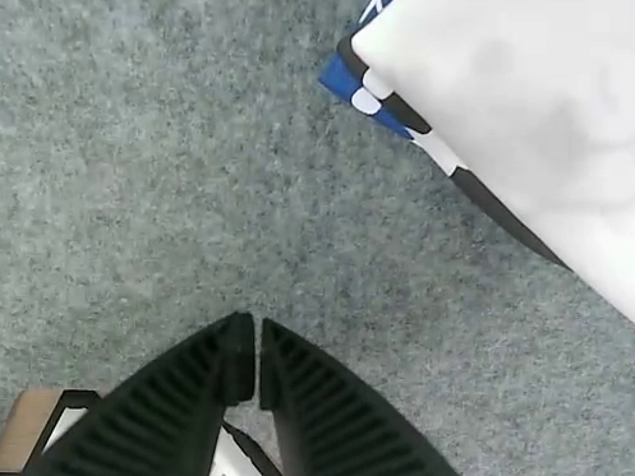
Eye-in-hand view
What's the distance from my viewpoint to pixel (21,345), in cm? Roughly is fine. Around 24 centimetres.
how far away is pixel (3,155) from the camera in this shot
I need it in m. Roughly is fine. Depth: 0.20 metres.
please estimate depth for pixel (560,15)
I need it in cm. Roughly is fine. Roughly 14 centimetres from the viewpoint.
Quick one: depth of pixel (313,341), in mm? 239 millimetres from the camera.
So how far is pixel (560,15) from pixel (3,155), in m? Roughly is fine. Estimated: 0.18 metres.
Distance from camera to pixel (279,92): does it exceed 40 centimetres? No.
